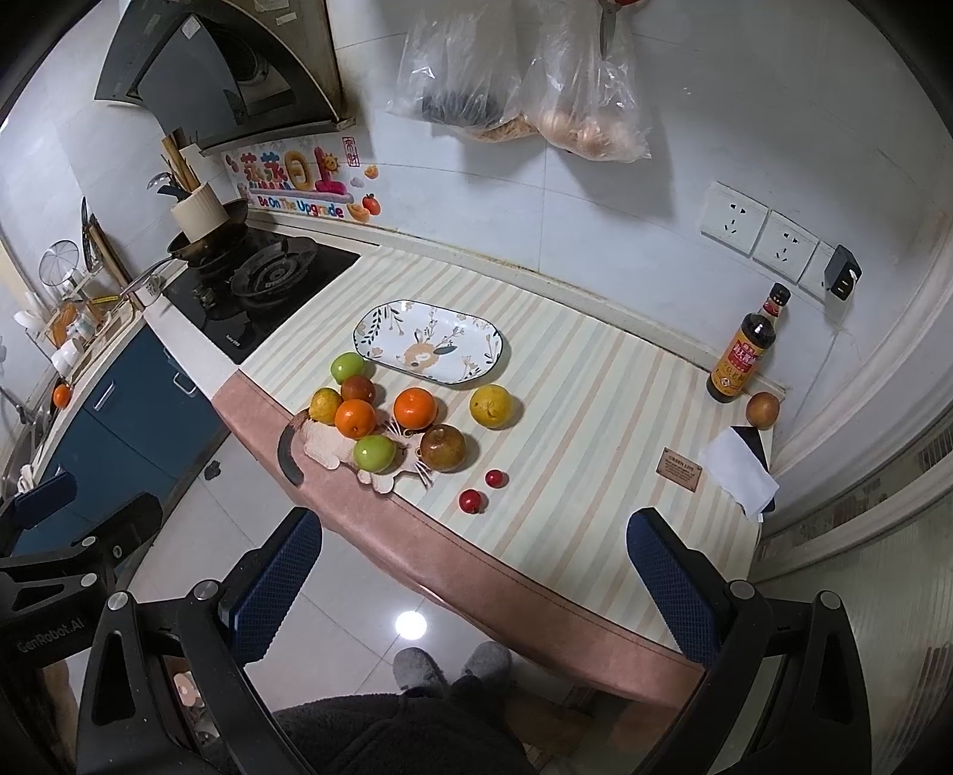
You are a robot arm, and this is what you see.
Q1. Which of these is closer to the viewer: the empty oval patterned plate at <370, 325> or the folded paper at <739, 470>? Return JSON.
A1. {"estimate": "folded paper"}

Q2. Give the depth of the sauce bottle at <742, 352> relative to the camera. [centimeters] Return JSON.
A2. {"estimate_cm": 46.4}

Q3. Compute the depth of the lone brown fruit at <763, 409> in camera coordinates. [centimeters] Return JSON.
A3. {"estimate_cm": 49.2}

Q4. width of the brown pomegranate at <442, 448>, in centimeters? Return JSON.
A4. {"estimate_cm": 6.6}

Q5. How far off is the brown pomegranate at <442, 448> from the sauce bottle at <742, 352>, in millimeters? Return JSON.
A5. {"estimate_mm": 485}

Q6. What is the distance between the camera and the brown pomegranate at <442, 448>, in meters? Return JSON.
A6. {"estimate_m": 0.486}

